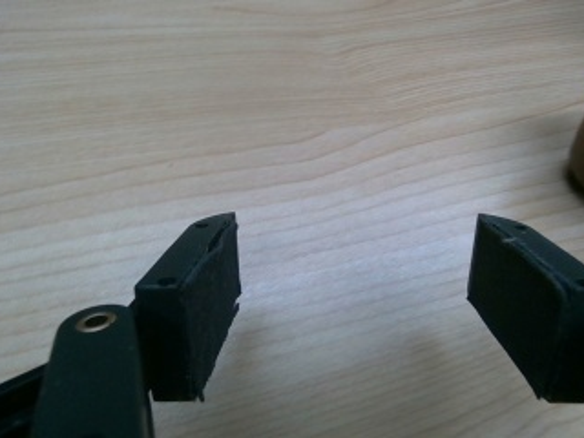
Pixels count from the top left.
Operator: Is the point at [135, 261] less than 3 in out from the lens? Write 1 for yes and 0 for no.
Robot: 0
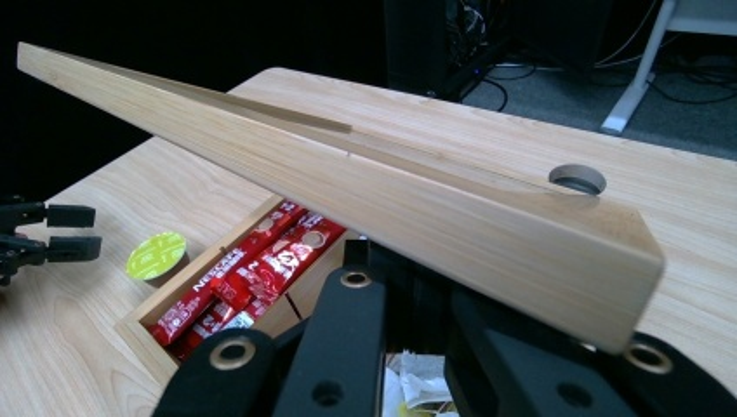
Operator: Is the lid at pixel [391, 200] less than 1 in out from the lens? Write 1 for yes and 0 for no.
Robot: 0
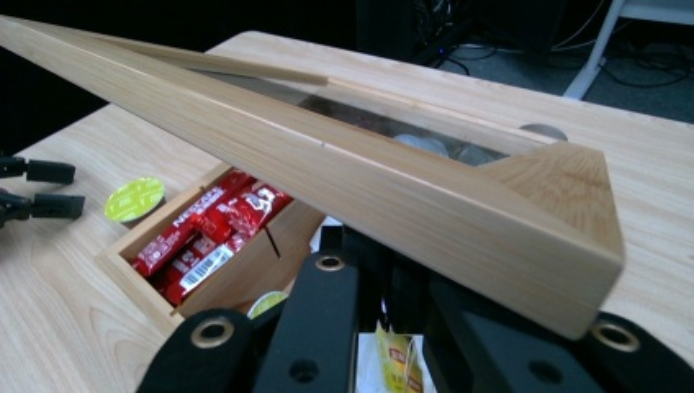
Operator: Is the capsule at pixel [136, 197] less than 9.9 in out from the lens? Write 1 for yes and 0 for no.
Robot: 0
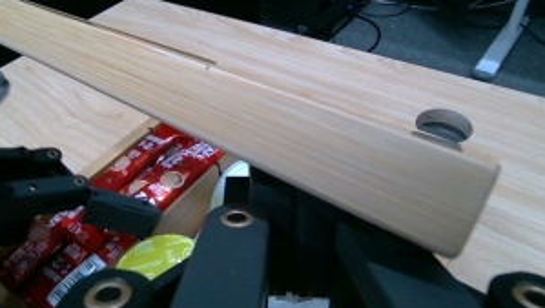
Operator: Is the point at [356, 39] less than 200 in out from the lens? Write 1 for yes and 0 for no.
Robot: 1
